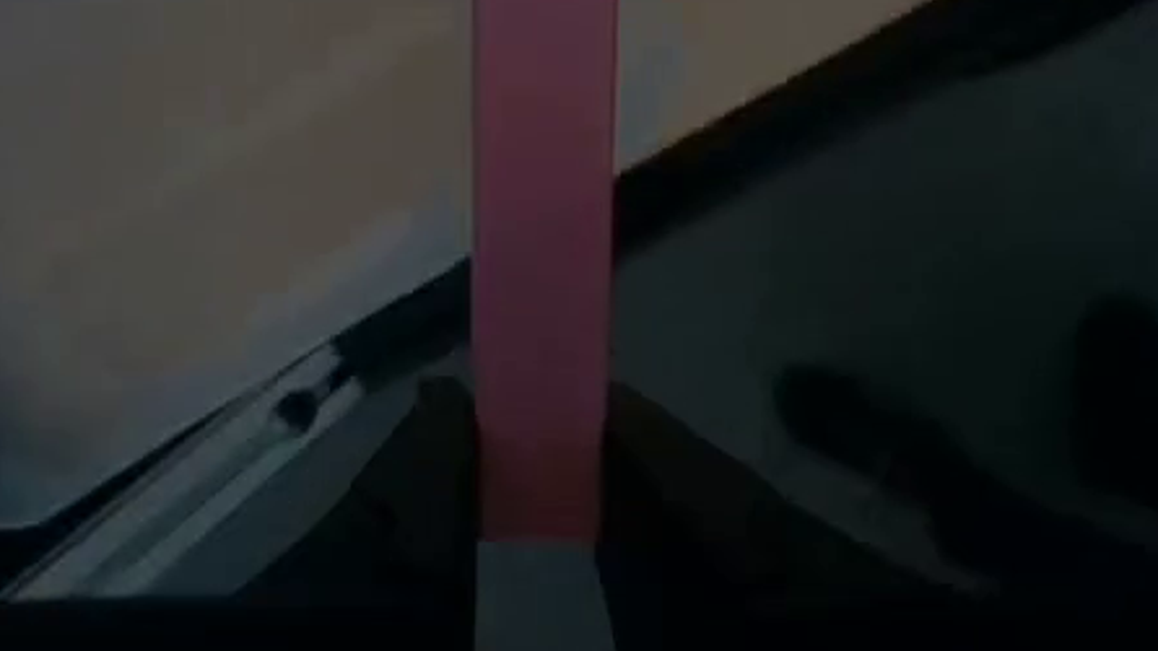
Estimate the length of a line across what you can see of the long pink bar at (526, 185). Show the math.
Physical size ≈ 1.4 cm
Endpoints: (476, 185), (611, 185)
Size in pixels = 611 - 476 = 135 px
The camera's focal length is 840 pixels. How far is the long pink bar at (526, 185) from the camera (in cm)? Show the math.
Distance = focal length · physical size / size in pixels = 840 · 1.4 / 135 = 8.7 cm
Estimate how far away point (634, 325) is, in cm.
24.1
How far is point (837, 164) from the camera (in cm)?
22.8
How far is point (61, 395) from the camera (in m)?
0.25
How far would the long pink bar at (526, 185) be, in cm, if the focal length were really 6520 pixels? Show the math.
Distance = focal length · physical size / size in pixels = 6520 · 1.4 / 135 = 67.6 cm
